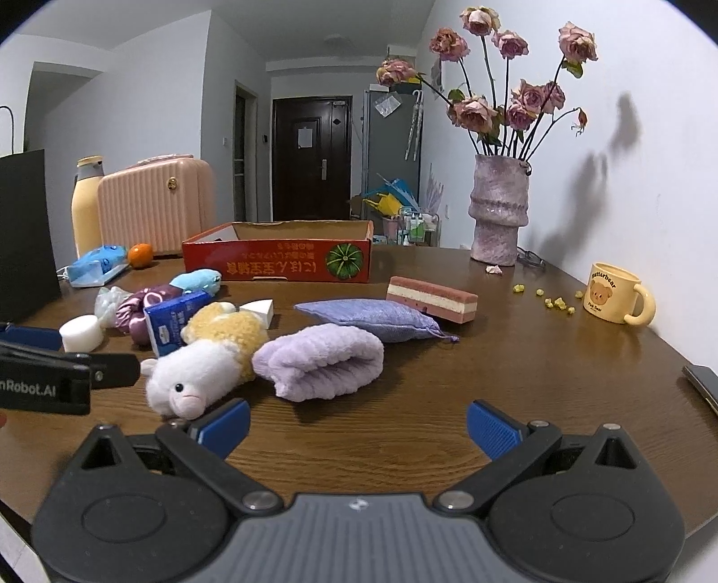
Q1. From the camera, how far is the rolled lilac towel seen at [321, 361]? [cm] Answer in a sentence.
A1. The camera sees the rolled lilac towel seen at [321, 361] at a depth of 23.9 centimeters.

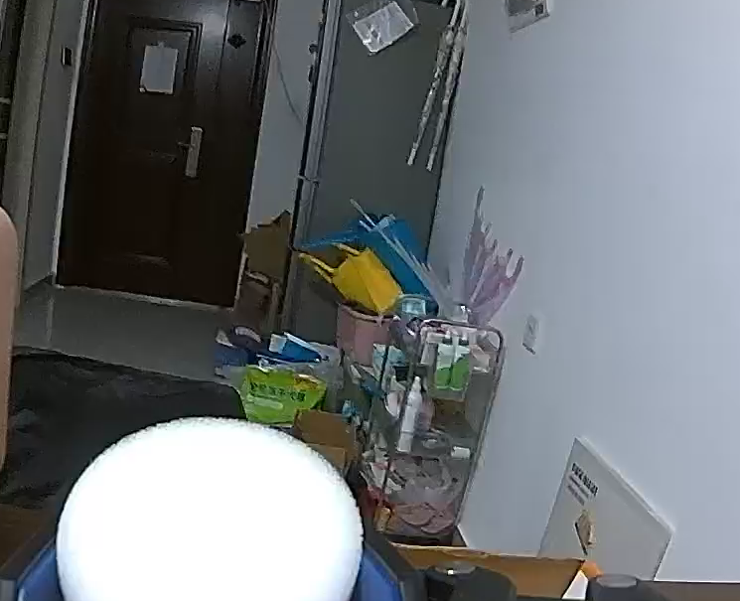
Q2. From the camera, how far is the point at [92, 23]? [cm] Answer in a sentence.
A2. The camera sees the point at [92, 23] at a depth of 426.8 centimeters.

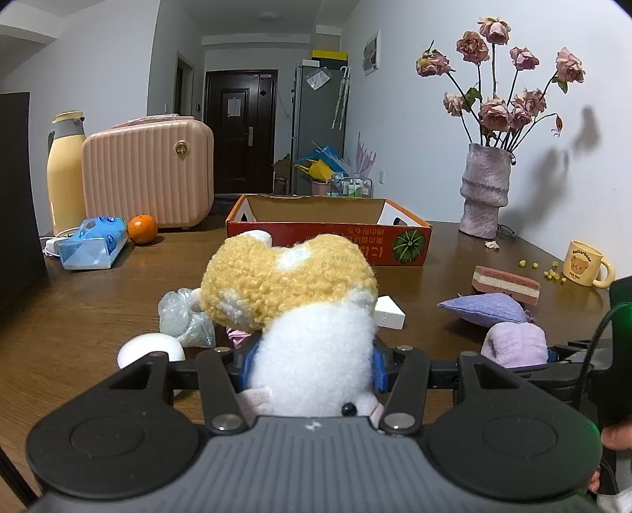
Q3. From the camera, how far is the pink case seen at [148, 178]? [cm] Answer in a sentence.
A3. The camera sees the pink case seen at [148, 178] at a depth of 52.5 centimeters.

